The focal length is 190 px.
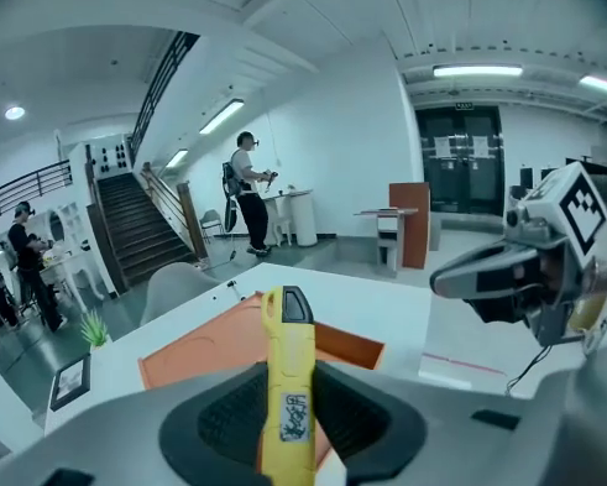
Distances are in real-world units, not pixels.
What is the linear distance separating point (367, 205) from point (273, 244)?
62.22 inches

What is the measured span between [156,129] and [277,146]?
100.83 inches

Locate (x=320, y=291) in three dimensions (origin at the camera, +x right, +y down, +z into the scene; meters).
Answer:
(0.048, 0.130, 0.491)

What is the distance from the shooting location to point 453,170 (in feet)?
10.369

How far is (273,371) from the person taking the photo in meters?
0.087

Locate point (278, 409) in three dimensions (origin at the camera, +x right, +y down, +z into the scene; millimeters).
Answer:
(-12, 89, 75)

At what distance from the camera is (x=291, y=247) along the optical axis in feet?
9.341

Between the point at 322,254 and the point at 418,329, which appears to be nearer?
the point at 418,329

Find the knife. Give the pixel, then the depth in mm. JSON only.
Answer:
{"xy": [291, 418], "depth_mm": 73}

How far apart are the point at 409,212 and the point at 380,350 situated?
2.081 m

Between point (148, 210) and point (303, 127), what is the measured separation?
3891mm

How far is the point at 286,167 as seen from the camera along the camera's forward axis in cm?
304.7

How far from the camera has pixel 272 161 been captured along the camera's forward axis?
314.8 cm

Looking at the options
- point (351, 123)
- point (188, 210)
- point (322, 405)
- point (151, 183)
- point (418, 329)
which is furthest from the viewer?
point (151, 183)

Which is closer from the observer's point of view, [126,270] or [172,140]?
[126,270]

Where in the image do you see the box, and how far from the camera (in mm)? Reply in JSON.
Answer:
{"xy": [198, 354], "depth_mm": 208}

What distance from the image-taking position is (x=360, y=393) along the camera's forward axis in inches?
2.46

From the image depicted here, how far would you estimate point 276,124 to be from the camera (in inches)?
113.33

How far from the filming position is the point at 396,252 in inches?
79.33
